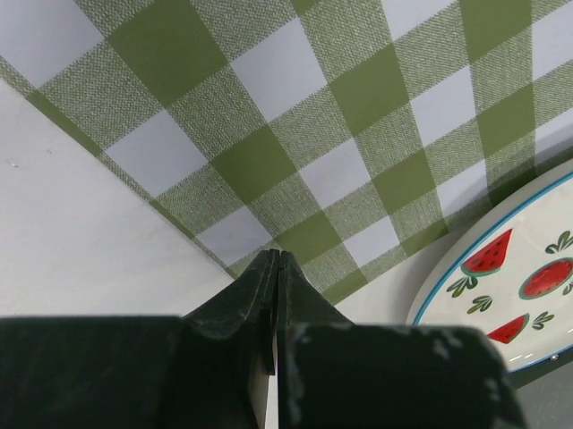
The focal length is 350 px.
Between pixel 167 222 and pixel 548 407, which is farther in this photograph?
pixel 548 407

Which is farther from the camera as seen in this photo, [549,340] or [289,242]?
[549,340]

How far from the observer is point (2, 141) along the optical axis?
4.08 inches

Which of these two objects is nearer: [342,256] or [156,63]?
[156,63]

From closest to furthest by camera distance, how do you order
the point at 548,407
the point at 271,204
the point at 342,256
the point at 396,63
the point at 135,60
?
the point at 135,60
the point at 396,63
the point at 271,204
the point at 342,256
the point at 548,407

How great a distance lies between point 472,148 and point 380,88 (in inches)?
2.27

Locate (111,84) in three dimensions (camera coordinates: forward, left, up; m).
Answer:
(0.101, 0.052, 0.039)

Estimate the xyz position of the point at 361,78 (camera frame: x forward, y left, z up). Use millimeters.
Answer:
(119, -24, 48)

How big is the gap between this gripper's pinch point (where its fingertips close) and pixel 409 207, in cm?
6.6

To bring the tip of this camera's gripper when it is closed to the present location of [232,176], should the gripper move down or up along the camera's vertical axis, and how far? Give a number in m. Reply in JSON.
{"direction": "up", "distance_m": 0.032}

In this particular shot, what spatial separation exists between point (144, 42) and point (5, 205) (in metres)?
0.07

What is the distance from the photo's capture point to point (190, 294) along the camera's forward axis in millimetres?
163

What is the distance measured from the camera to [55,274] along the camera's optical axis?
0.14 metres

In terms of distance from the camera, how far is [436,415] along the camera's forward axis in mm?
29

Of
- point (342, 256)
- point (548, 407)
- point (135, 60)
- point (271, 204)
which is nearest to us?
point (135, 60)

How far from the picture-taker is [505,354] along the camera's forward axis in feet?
0.90

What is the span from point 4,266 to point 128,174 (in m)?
0.06

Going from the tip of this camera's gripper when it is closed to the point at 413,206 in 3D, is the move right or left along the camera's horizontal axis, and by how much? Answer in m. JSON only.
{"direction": "right", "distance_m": 0.062}

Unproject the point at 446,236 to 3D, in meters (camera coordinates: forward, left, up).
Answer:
(0.184, -0.082, -0.010)

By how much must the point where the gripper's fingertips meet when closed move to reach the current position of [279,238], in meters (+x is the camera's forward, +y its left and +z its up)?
(0.006, 0.000, 0.007)

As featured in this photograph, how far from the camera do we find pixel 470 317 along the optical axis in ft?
0.77

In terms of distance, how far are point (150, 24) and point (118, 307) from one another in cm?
11.8

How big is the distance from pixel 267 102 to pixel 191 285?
0.09 metres

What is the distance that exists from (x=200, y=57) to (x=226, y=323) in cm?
7.7

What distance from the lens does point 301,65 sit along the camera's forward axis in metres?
0.11

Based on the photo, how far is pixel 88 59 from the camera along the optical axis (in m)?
0.10

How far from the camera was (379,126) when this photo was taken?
133mm
